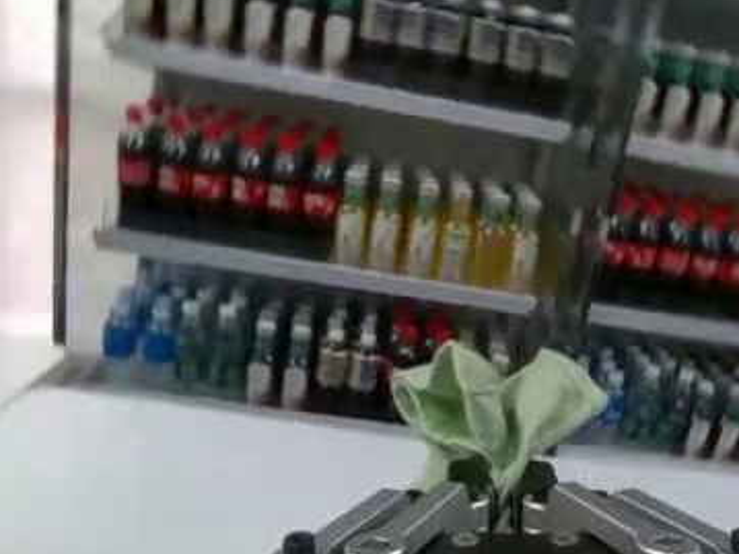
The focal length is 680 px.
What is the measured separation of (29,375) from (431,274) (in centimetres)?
90.6

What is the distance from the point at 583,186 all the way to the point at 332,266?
1.711 feet

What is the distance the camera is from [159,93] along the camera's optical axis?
167.8 centimetres

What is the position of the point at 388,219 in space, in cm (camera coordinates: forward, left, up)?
(139.7, -4.2, 11.6)

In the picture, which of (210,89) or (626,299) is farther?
(210,89)

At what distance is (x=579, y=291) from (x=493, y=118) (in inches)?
15.03

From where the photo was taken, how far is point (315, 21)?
1.342 metres

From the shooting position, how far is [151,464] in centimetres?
53.0

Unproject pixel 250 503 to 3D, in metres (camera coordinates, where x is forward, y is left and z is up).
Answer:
(0.499, 0.085, -0.164)

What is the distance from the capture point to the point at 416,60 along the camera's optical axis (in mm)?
1358

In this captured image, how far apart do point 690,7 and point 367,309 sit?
3.254 ft

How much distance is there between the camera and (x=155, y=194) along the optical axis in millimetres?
1409

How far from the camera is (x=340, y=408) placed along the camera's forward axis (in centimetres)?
148.2

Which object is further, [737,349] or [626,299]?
[737,349]

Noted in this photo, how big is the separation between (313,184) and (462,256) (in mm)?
333

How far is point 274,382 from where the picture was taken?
1.493 m

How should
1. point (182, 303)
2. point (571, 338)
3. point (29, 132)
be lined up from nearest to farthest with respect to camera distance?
1. point (571, 338)
2. point (182, 303)
3. point (29, 132)

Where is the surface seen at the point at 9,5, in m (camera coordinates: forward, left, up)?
(2.015, 0.969, 0.736)

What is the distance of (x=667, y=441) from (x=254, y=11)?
1.266m

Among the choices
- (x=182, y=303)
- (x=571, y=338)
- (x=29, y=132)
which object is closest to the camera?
(x=571, y=338)

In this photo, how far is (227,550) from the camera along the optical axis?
44.7 centimetres

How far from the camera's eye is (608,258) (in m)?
1.393
